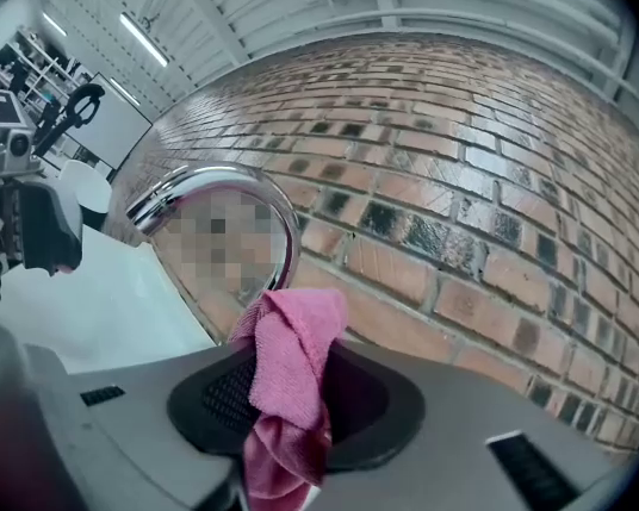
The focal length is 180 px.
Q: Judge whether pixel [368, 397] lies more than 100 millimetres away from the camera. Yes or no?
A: No.
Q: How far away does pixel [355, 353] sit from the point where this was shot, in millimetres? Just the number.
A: 84
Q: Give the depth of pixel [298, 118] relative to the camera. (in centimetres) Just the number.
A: 40.2
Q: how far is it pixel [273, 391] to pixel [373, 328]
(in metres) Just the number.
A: 0.161
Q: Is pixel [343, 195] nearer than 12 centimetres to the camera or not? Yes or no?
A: No.
